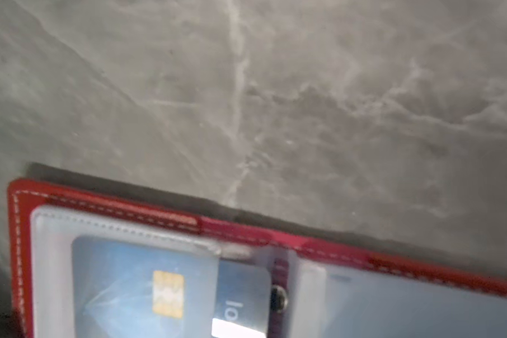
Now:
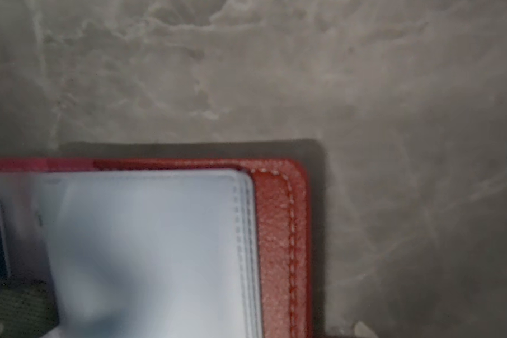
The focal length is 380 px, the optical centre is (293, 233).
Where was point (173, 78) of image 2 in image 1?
[402, 165]
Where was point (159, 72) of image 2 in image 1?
[386, 156]
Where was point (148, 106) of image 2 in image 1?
[362, 187]
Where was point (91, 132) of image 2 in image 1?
[282, 197]
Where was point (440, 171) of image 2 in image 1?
out of view
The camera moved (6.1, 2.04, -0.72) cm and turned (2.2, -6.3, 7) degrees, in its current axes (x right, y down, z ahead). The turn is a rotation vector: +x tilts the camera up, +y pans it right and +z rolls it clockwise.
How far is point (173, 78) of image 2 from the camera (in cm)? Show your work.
In image 1: (402, 165)
Lens distortion: small, but non-square pixels can throw off triangulation
Estimated depth: about 9.1 cm
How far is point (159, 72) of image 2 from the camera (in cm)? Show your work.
In image 1: (386, 156)
Lens distortion: small, but non-square pixels can throw off triangulation
Estimated depth: about 9.1 cm
